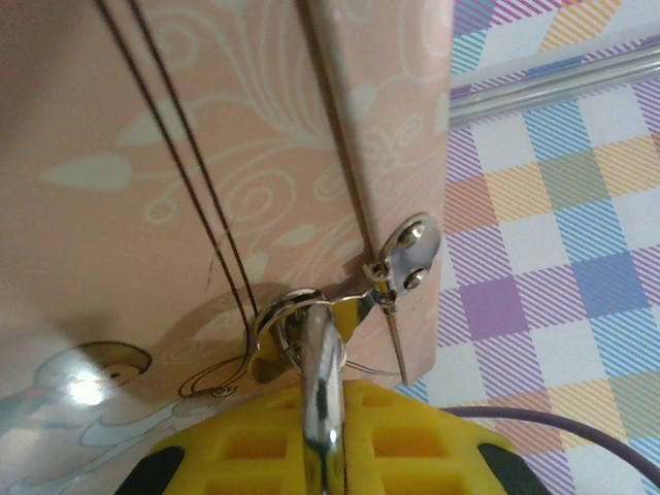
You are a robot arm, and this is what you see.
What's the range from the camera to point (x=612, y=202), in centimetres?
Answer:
approx. 63.7 centimetres
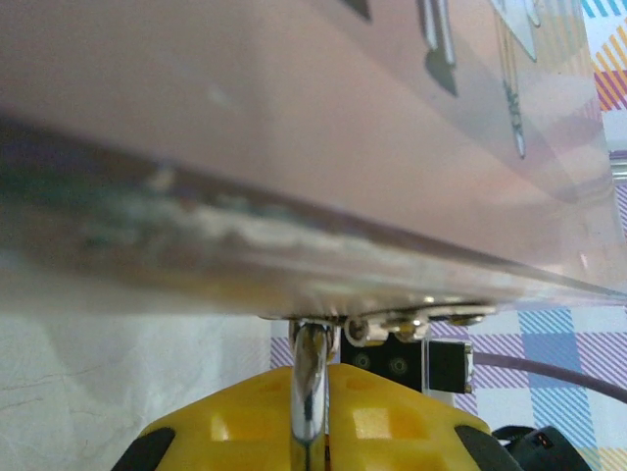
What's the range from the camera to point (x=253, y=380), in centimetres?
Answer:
approx. 7.9 centimetres
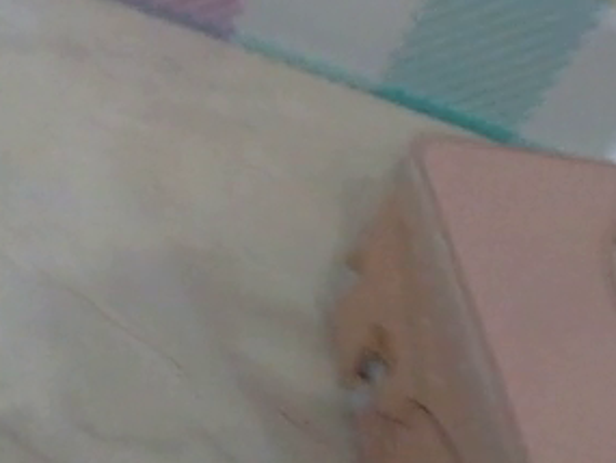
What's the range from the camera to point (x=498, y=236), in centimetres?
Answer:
approx. 28.0 centimetres
